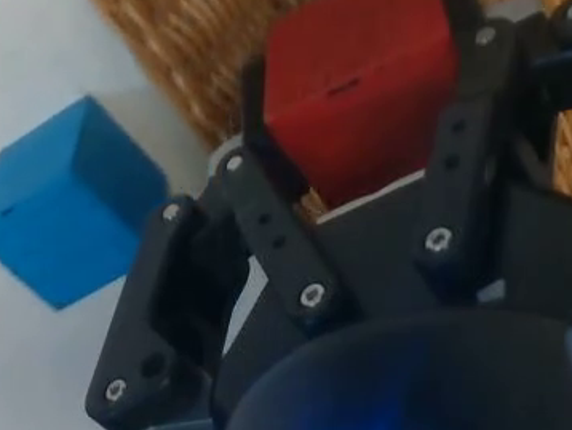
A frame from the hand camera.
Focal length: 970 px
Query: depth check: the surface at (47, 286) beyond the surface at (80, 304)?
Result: Nope
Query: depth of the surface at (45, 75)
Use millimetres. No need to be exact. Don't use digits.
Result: Three hundred fifty-nine millimetres
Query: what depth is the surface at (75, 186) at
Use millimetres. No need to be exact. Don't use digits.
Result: Three hundred thirty millimetres
